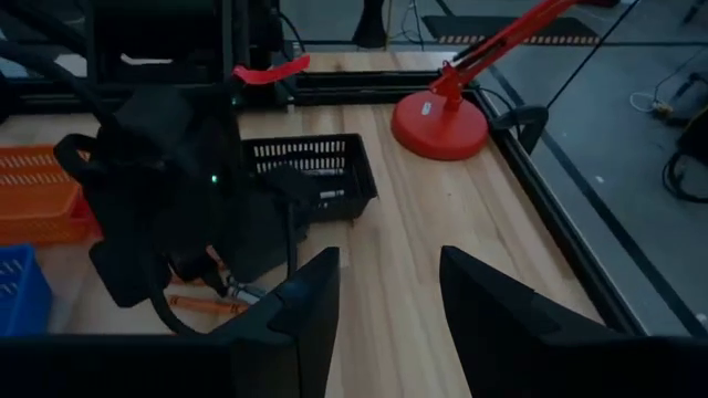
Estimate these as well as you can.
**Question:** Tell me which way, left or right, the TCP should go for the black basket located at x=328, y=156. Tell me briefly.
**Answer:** Easy: left.

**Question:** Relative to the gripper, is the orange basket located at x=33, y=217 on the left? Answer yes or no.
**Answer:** Yes.

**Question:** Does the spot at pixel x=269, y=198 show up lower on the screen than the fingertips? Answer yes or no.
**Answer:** No.

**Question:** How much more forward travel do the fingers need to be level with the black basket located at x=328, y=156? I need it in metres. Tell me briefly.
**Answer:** That'd be 0.370 m.

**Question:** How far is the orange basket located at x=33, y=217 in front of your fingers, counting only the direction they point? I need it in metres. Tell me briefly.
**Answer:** 0.216 m along the approach axis.

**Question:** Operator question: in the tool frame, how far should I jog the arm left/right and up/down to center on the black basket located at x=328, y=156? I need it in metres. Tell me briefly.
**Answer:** It's 0.051 m to the left and 0.057 m down.

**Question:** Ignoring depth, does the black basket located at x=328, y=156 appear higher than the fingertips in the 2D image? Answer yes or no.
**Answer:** Yes.

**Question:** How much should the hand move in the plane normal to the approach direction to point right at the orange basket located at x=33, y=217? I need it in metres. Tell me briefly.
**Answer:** It's 0.322 m to the left and 0.079 m down.

